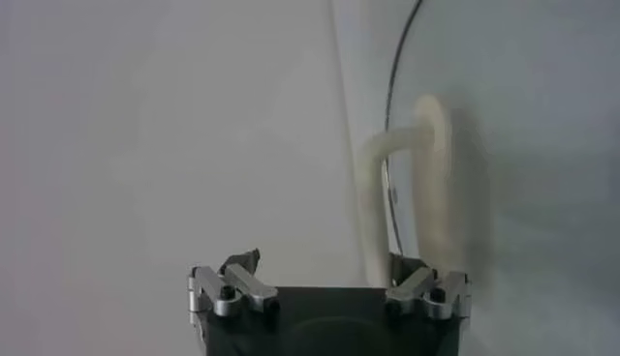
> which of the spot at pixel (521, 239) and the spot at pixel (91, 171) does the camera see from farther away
the spot at pixel (91, 171)
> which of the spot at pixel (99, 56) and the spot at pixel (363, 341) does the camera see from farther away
the spot at pixel (99, 56)
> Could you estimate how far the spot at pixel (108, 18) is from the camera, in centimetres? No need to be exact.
49 centimetres
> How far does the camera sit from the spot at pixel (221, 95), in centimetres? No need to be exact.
51 centimetres
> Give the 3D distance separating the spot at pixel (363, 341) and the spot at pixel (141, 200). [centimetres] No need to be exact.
50 centimetres
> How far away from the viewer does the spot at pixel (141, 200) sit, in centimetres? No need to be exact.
52 centimetres
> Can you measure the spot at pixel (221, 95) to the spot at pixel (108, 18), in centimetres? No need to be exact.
21 centimetres
